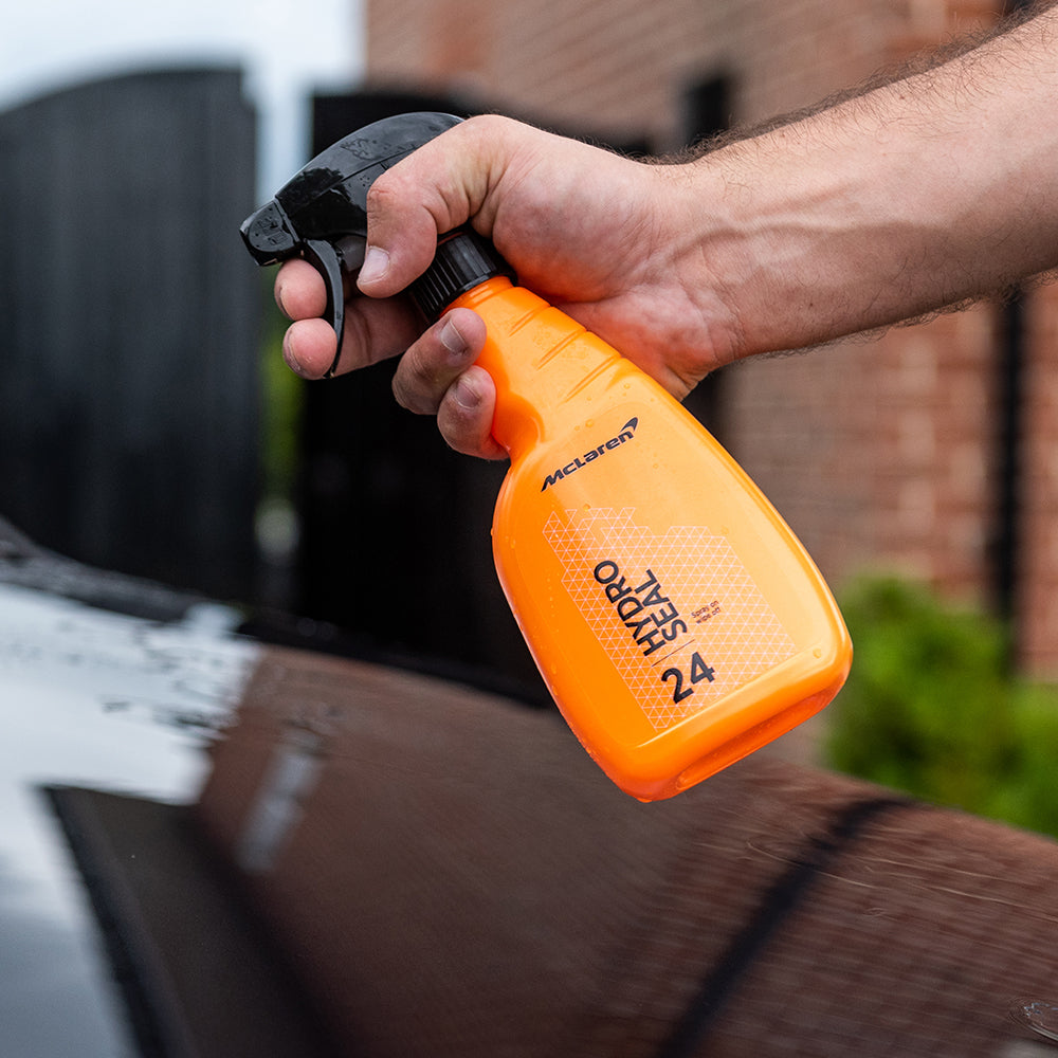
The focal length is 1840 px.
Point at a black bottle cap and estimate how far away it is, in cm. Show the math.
Location: (457, 271)
Opposite edges: (416, 304), (491, 243)
Size in the image = sqrt((491 - 416)^2 + (304 - 243)^2) = 97 px
Actual size ≈ 3.3 cm
Distance = focal length * actual size / size in the image = 1840 * 3.3 / 97 = 62.6 cm
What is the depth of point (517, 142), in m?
0.63
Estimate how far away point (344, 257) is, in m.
0.63
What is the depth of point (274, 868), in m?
0.53
